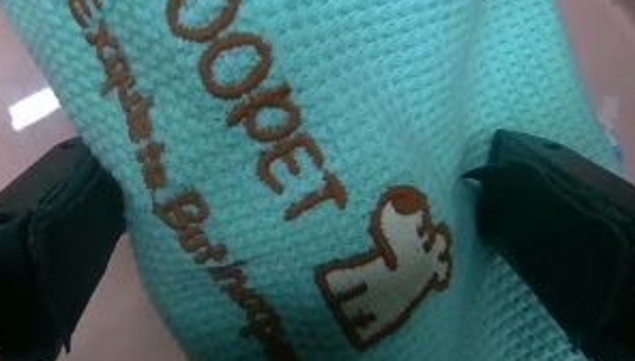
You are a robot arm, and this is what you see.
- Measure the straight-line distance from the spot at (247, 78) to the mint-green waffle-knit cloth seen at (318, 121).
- 0.5 in.
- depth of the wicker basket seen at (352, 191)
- I don't see any wicker basket in this image.
